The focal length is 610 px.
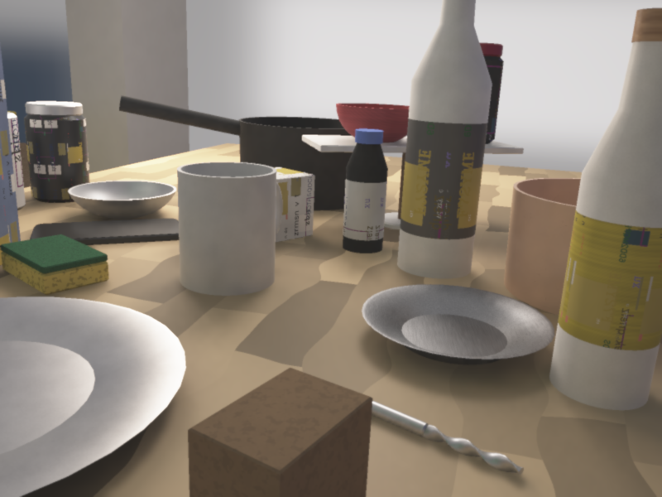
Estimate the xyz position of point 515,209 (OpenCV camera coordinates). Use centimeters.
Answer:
(16.8, -3.5, 55.3)

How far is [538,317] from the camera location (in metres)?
0.47

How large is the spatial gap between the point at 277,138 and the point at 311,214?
0.540ft

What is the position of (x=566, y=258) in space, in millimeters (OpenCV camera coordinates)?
(195, 9, 503)

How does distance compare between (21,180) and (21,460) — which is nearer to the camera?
(21,460)

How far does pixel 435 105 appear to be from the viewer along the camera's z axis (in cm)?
55.6

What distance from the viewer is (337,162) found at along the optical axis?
2.799 feet

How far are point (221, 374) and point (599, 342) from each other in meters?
0.23

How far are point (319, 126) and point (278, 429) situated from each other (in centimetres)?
83.5

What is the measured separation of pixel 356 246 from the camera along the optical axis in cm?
66.9

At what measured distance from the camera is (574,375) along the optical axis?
37.9 cm

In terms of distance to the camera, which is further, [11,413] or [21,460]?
[11,413]

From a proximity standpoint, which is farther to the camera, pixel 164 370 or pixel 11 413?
pixel 164 370

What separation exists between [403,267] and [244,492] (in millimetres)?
422

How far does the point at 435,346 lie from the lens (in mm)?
438

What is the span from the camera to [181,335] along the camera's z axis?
44.7 cm

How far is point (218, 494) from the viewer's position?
22.2cm
